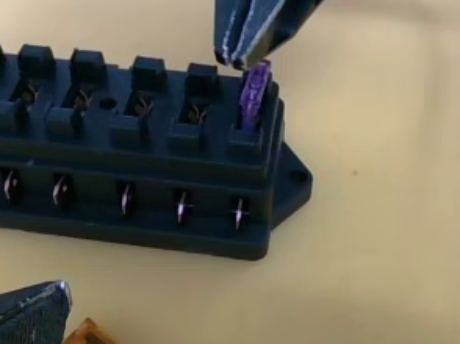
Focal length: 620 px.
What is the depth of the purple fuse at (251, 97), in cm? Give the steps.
True span ≈ 1.8 cm
Endpoints: (241, 127), (263, 62)
Apparent span = sqrt((263 - 241)^2 + (127 - 62)^2) = 69 px
Depth = focal length * true span / apparent span = 620 * 1.8 / 69 = 16.2 cm
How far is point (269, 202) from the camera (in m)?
0.16
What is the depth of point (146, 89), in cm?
16.8
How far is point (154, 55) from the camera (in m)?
0.21
